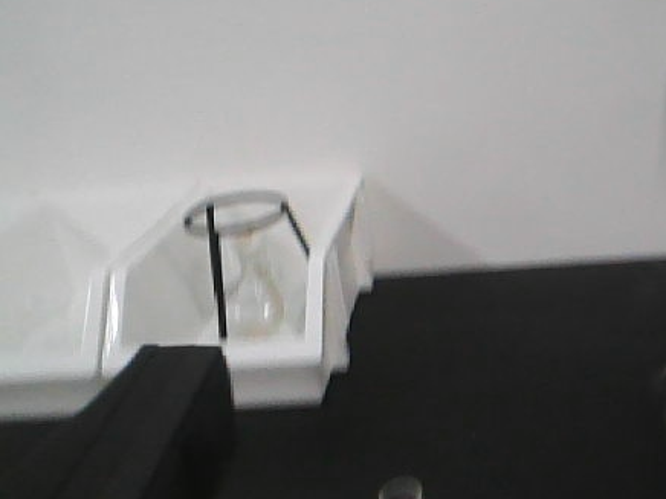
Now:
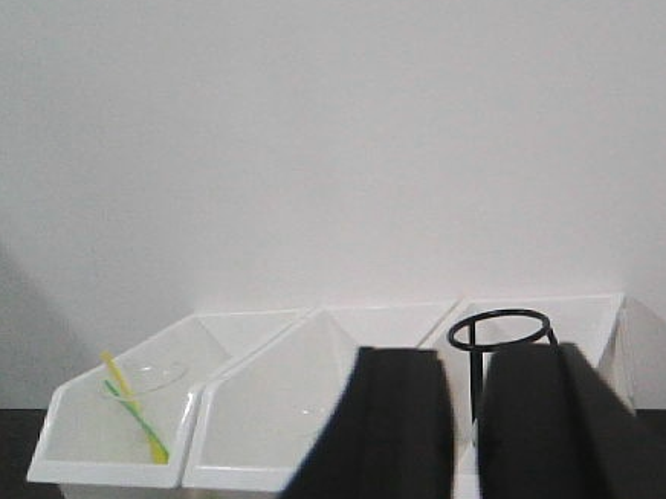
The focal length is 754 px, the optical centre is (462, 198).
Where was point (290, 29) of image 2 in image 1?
out of view
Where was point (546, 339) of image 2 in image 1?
[286, 217]
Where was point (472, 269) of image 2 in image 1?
[210, 152]
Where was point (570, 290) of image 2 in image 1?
[310, 171]
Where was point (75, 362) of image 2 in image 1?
out of view
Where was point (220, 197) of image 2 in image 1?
out of view
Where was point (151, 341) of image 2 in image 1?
out of view
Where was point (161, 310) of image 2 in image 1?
out of view
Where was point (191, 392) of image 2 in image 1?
out of view
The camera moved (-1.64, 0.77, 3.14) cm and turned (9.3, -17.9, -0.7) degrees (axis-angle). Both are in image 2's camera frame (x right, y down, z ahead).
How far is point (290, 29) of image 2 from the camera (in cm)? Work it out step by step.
In image 1: out of view, so can't triangulate
Estimated depth: about 73.2 cm
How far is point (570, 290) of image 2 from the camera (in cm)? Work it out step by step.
In image 1: (310, 171)
Lens distortion: small
Corrected for the turn = (310, 171) rotated by (-9.3, 17.9, 0.7) degrees = (548, 294)
Disparity in x = 548 - 570 = -22 px
Pixels from centre = 548 - 462 = 86 px
Depth = (focal length * move right - pixels from centre * move ahead) / disparity = (754 * (-1.64) - 86 * 3.14) / (-22) = (-1236.56 - 270.04) / (-22) = -1506.6 / (-22) = 68.5 cm
